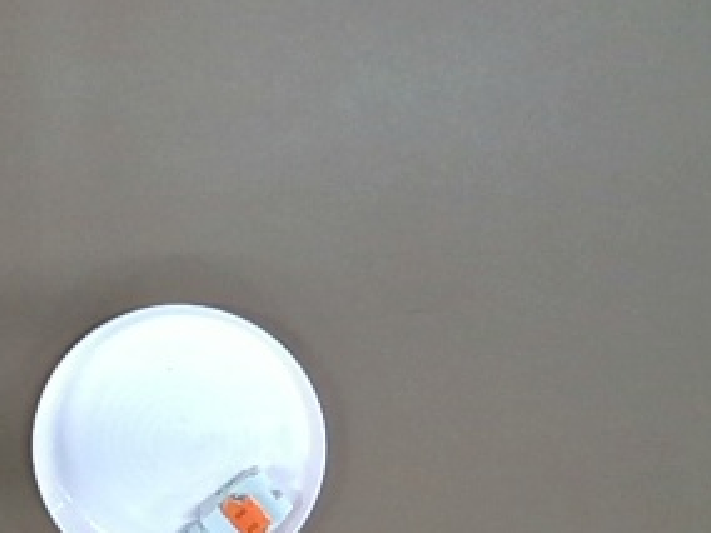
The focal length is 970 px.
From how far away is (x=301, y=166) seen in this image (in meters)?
0.607

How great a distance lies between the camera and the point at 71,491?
59.4cm

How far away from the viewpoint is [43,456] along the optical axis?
1.911ft

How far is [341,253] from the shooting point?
61.6cm

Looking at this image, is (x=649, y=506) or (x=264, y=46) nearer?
(x=264, y=46)

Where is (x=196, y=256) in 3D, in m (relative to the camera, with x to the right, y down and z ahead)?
(-0.100, -0.006, 0.602)

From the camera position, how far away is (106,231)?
591 mm

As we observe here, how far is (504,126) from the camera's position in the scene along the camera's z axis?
2.051 feet

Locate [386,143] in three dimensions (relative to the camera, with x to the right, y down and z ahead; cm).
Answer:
(1.7, -7.5, 61.5)

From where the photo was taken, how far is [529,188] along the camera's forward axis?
631 mm

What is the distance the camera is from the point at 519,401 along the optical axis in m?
0.643

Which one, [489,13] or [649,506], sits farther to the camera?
[649,506]

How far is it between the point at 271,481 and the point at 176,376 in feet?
0.299

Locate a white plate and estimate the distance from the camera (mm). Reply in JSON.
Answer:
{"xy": [158, 404], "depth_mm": 602}

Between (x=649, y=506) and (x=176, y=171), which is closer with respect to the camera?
(x=176, y=171)

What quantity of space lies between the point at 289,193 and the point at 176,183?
0.070m

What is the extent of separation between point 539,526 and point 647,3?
0.334m

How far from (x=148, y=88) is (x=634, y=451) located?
15.22 inches
